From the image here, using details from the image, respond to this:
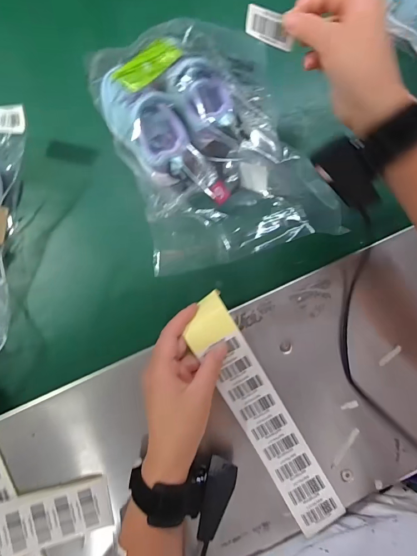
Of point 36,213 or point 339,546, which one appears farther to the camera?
point 36,213

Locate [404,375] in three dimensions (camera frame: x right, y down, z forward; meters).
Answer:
(0.259, 0.128, 0.446)

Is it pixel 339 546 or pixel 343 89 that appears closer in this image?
pixel 343 89

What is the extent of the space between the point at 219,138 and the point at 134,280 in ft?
0.649

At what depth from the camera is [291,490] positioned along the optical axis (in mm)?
359

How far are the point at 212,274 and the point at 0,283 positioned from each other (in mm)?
250

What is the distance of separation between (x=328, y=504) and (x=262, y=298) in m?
0.226

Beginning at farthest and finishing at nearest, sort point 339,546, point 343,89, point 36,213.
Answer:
1. point 36,213
2. point 339,546
3. point 343,89

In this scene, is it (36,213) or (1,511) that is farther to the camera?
(36,213)

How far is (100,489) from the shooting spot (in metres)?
0.364

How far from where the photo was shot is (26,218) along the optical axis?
1.395 feet

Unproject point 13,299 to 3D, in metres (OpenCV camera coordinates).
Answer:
(-0.236, 0.026, 0.409)

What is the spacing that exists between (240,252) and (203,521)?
26.2 centimetres

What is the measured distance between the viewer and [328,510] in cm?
35.5

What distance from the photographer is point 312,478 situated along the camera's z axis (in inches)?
14.20

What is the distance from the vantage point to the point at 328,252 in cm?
38.3

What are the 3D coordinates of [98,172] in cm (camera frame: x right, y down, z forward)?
(-13.6, -13.2, 42.0)

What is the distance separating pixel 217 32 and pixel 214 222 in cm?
30.4

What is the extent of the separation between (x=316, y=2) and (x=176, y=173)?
202mm

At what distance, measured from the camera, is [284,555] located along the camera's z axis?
34.7 centimetres

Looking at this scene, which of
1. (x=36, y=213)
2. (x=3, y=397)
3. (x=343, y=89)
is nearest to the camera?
(x=343, y=89)

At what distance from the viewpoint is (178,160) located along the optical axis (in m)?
0.374

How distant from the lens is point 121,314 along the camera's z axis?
0.426 metres
